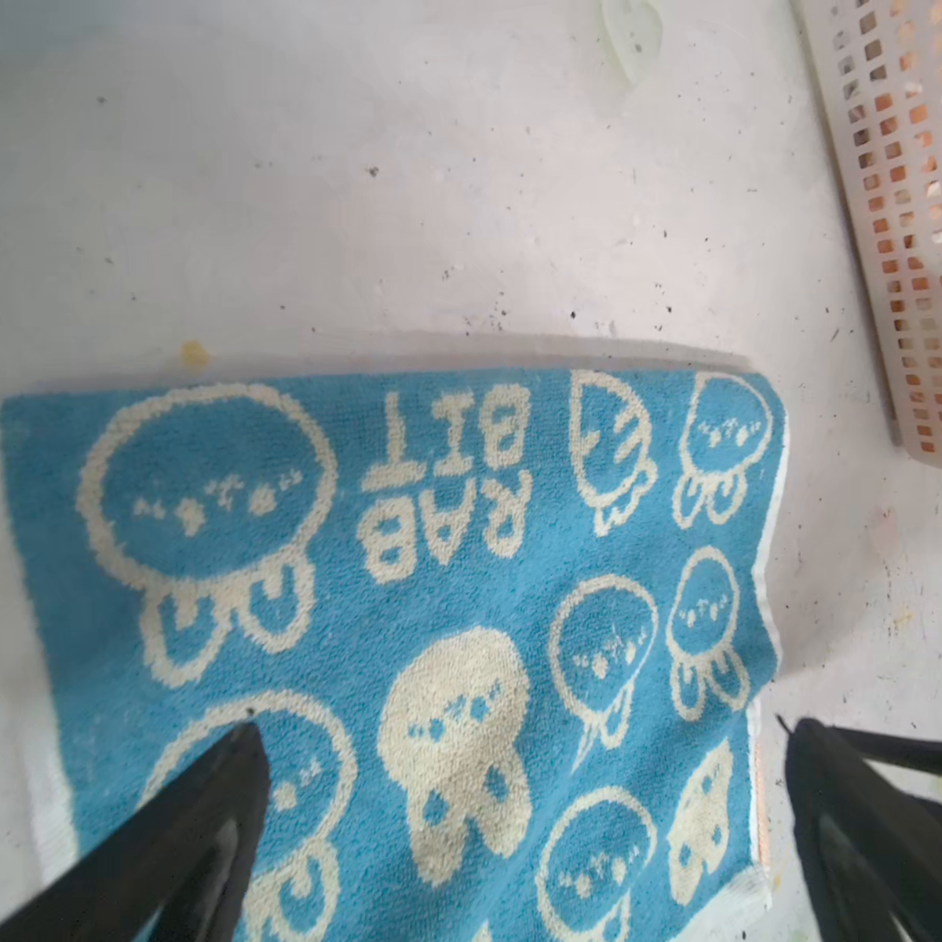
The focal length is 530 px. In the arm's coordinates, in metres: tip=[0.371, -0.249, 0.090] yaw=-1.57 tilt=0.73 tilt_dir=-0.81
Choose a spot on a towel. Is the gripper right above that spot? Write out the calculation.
Towel: pixel (436, 571)
Going straight down, the gripper lands at: (391, 644)
Offset right in the picture ≈ 0.012 m
Offset up in the picture ≈ 0.019 m
Picture right, in the arm's axes = (cos(yaw), sin(yaw)) = (cos(-1.57), sin(-1.57)) = (0.001, -1.000)
Picture up, in the arm's axes = (-sin(yaw), cos(yaw)) = (1.000, 0.001)
Move = offset right × picture right + offset up × picture up = 0.012 × (0.001, -1.000) + 0.019 × (1.000, 0.001) = (0.019, -0.012) m
New position = tip + move = (0.371, -0.249) + (0.019, -0.012) = (0.390, -0.261) m
Length of the move = √(0.019² + (-0.012)²) = 0.022 m
Lined up (within 0.02 m)? 0.022 ≥ 0.02, so no
